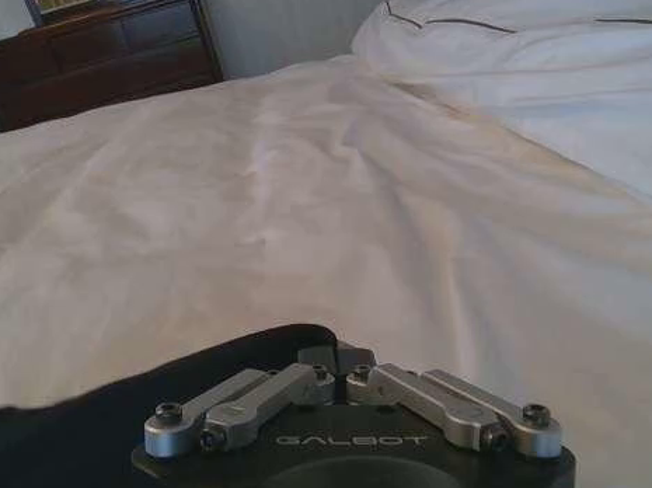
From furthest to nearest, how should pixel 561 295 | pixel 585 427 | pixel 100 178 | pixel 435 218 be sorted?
pixel 100 178, pixel 435 218, pixel 561 295, pixel 585 427

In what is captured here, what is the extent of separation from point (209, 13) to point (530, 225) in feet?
9.416

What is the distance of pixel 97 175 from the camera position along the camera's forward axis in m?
0.736

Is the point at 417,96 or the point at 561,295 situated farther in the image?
the point at 417,96

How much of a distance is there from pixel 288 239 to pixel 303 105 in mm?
367

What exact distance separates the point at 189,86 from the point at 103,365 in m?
2.456

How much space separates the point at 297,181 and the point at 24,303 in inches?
10.18

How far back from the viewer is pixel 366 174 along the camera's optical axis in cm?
49.1

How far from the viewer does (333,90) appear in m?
0.772

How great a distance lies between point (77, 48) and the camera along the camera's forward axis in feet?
8.132

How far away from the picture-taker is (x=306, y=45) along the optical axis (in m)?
3.004

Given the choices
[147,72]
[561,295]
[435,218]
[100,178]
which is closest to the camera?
[561,295]

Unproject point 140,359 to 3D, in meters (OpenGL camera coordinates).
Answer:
(-0.118, -0.074, -0.347)

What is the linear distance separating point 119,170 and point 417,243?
19.95 inches

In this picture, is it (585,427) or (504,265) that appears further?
(504,265)

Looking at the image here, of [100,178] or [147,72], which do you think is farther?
[147,72]

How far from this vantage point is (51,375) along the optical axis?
35.1cm

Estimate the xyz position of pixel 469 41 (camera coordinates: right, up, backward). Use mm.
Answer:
(171, 244, -659)

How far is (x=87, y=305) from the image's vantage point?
0.420 metres

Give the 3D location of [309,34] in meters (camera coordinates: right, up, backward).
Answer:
(-0.094, 1.152, -2.981)

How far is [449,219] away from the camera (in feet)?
1.310

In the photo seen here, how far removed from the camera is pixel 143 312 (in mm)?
393

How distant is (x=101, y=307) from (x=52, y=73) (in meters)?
2.525
